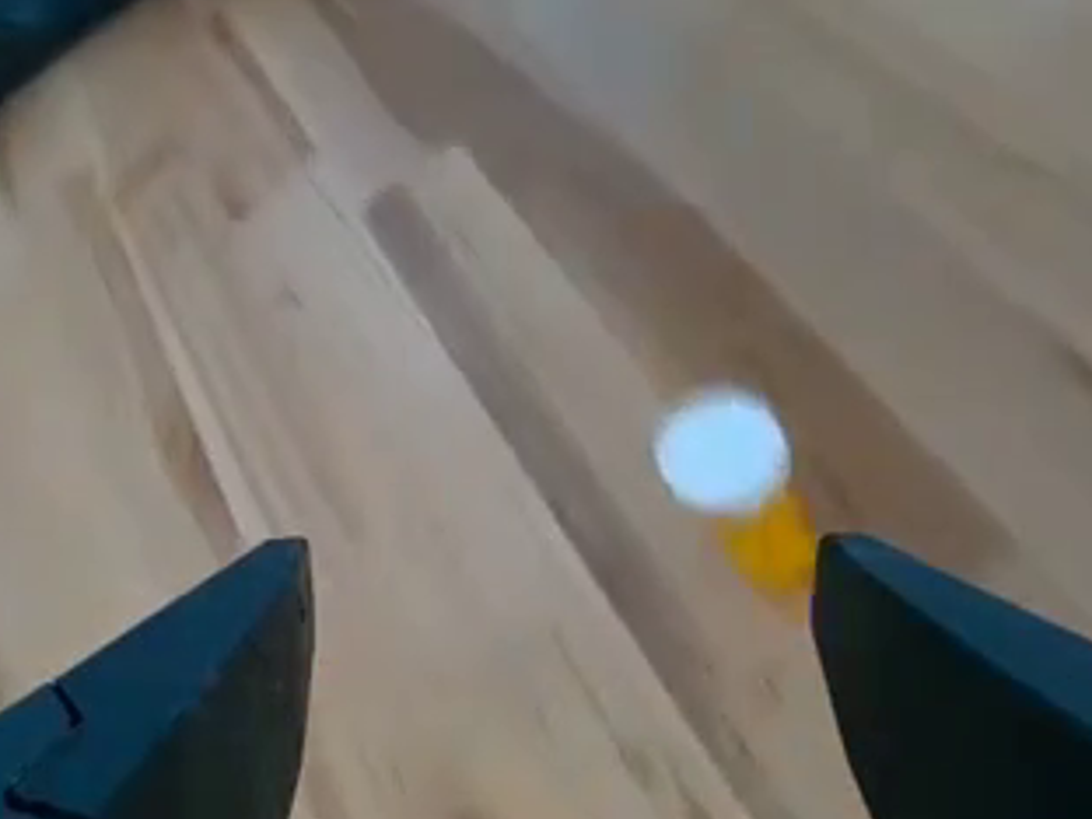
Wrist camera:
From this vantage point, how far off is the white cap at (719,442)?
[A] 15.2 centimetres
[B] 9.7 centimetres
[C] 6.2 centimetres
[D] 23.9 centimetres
D
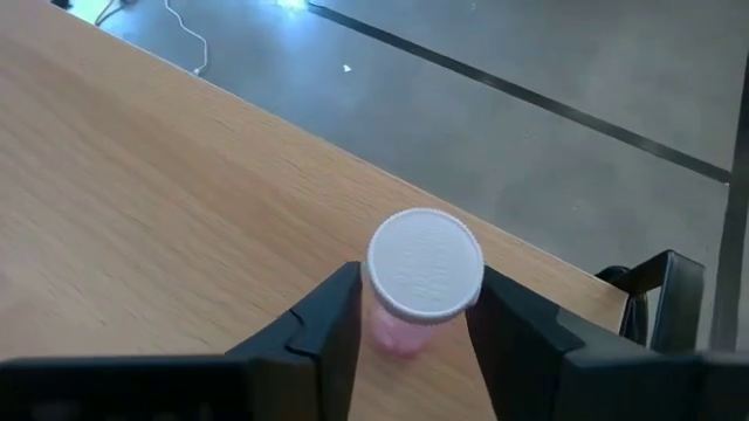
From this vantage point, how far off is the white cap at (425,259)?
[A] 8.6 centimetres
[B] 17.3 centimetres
A
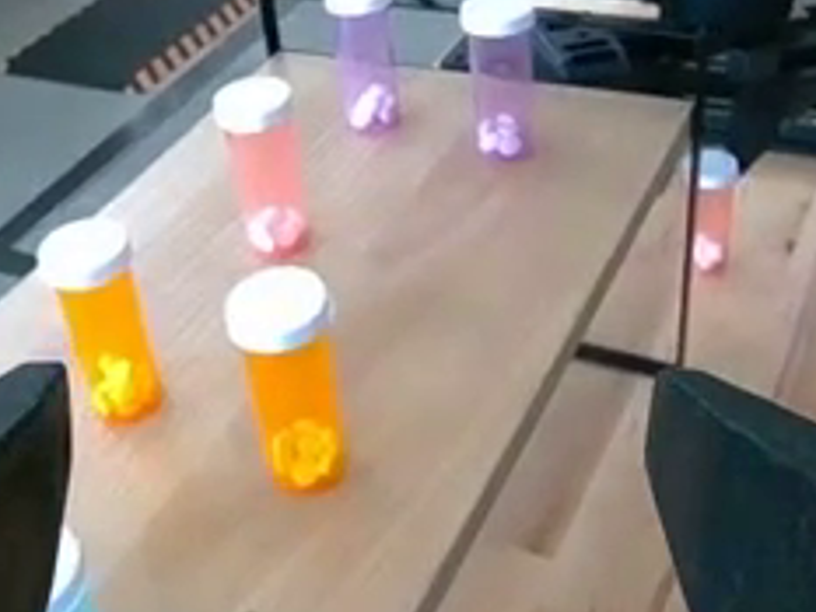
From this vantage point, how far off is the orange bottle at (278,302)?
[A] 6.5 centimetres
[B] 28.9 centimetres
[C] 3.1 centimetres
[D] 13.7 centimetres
B
